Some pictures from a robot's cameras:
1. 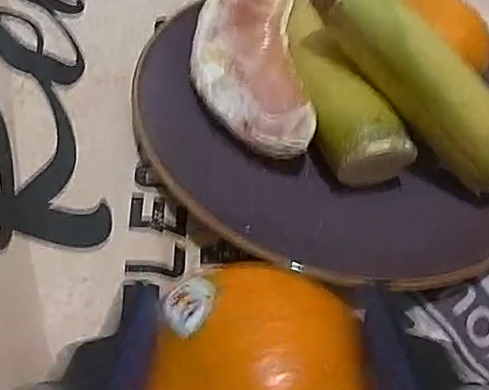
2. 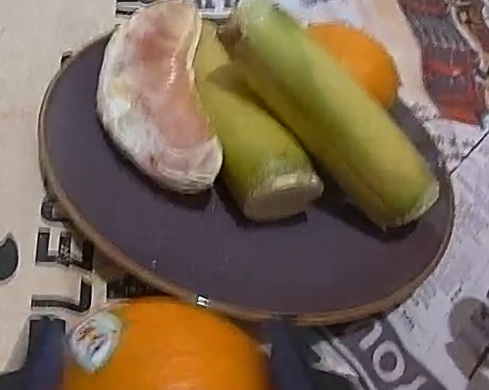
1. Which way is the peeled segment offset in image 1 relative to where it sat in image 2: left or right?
Right.
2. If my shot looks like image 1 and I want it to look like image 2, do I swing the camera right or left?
Right.
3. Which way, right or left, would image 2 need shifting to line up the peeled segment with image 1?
Right.
